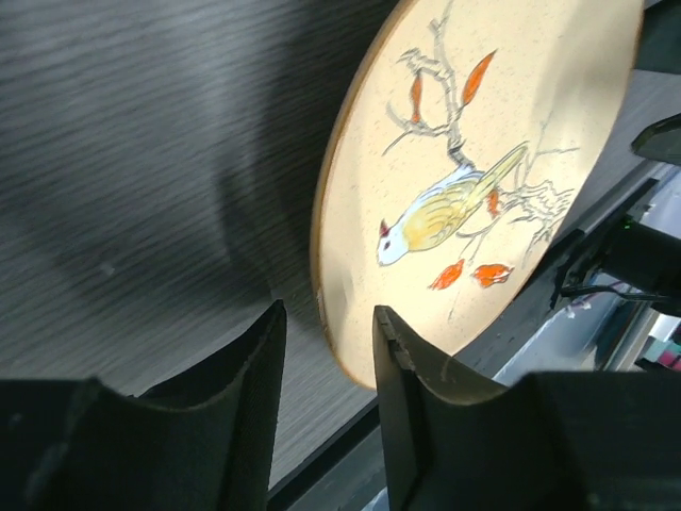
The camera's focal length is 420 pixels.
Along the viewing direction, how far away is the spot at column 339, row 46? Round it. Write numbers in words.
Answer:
Twelve centimetres.
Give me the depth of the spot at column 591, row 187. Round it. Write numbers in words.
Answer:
Thirty-five centimetres.
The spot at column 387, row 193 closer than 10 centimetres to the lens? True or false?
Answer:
False.
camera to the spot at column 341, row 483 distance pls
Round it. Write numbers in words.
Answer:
Twenty-nine centimetres.
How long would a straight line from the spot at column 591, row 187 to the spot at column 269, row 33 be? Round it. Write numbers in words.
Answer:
Thirty-three centimetres.
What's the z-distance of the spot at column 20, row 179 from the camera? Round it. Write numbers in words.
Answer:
Nine centimetres.
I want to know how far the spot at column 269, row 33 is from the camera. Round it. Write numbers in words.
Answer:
Ten centimetres.
